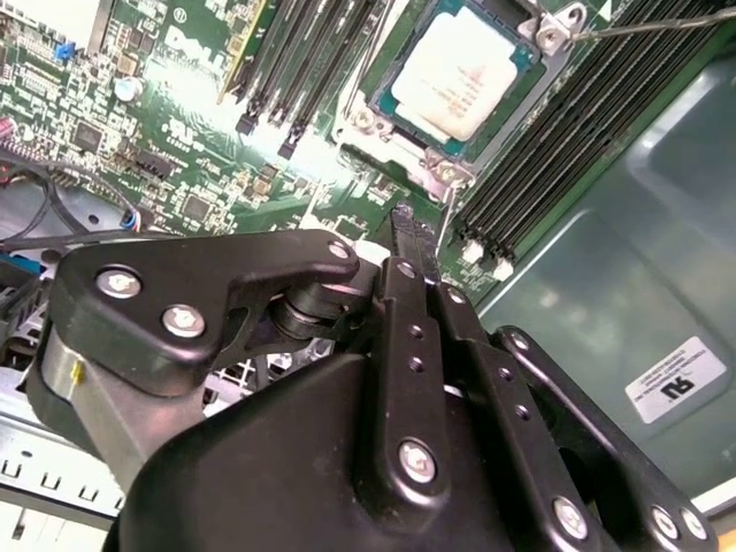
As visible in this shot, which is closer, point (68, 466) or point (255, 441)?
point (255, 441)

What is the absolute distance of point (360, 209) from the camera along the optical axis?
0.237 m

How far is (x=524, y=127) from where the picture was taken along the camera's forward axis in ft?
0.694

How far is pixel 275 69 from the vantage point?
0.196 meters

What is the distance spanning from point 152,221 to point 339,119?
0.376 ft

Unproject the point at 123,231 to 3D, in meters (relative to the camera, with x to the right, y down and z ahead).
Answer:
(-0.123, -0.021, 0.231)

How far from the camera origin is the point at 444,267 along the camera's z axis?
0.256 metres

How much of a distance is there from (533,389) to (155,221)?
0.208 metres

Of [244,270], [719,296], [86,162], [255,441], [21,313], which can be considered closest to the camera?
[255,441]

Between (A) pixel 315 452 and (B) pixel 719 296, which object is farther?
(B) pixel 719 296

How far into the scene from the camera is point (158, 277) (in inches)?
2.96

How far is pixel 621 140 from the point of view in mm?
214

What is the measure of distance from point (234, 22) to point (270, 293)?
14.6 cm

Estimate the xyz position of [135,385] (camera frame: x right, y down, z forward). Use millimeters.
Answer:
(-35, 17, 68)

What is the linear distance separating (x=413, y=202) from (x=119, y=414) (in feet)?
0.622

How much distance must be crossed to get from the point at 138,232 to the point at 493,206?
180 mm

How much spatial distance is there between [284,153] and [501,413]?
0.174m

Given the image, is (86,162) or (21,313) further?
(86,162)

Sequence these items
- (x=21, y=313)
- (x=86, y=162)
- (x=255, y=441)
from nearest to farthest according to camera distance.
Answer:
(x=255, y=441)
(x=21, y=313)
(x=86, y=162)

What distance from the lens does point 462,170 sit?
0.724 feet

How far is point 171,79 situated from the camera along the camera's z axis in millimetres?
202

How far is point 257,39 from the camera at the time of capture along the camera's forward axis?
17.6cm

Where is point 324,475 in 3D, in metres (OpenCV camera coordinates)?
(-0.006, 0.028, 0.062)
